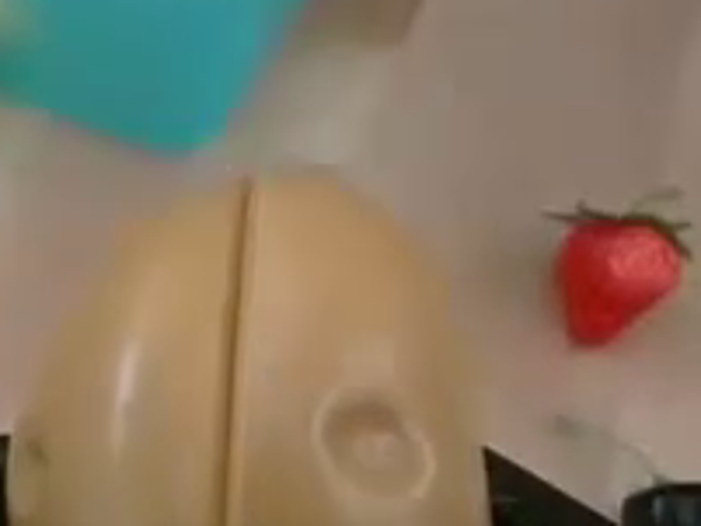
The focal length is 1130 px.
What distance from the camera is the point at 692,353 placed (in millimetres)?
340

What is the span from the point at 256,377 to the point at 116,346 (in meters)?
0.011

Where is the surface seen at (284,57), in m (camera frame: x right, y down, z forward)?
(-0.024, -0.070, 0.391)

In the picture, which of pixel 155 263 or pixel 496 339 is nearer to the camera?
pixel 155 263

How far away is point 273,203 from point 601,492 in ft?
0.766

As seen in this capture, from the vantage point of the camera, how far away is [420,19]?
0.419 meters

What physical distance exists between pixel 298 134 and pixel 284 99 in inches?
0.68

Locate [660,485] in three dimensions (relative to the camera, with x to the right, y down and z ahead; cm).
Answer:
(7.2, 5.3, 28.6)

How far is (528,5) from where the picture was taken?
0.436 metres

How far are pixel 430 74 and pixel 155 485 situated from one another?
33.6 centimetres

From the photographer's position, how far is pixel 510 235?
35.7cm

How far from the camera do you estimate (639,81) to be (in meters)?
0.417

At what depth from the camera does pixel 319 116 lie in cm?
37.6

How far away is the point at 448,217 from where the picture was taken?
0.357m

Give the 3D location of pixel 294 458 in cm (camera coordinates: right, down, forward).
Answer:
(-0.4, 1.3, 7.4)

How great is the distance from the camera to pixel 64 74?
336 millimetres

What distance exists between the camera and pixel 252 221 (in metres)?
0.086

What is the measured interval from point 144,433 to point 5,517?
0.018 m

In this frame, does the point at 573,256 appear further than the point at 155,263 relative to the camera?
Yes

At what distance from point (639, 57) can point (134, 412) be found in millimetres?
377
